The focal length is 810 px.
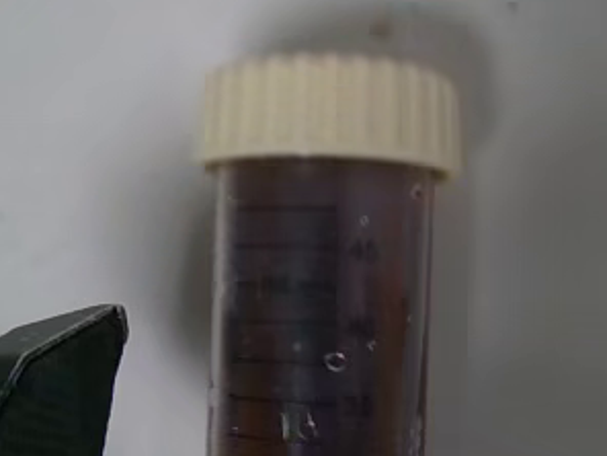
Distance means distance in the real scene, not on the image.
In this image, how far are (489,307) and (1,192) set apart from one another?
7.3cm

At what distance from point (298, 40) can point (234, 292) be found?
42mm

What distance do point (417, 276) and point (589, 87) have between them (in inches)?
1.59

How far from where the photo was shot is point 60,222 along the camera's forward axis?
0.120 metres

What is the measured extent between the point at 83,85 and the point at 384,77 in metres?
0.049

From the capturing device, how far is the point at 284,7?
0.121 m

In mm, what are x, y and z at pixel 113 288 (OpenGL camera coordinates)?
(-27, -9, -118)

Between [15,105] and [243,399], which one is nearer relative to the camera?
[243,399]

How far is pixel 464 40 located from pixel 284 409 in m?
0.060

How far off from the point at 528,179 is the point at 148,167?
0.055 metres

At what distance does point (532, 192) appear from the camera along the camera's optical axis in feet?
0.381

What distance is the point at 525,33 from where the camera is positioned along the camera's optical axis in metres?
0.119

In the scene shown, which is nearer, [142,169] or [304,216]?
[304,216]

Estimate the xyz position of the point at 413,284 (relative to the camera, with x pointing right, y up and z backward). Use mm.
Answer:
(14, -7, -101)

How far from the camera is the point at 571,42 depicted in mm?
118

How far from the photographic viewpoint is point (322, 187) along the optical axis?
0.096 metres

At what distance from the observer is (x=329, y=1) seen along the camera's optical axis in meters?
0.121

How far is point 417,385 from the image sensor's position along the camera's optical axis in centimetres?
10.3

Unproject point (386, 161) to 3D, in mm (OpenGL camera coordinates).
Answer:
(10, 8, -98)

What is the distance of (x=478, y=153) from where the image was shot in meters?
0.117

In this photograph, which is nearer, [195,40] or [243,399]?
[243,399]
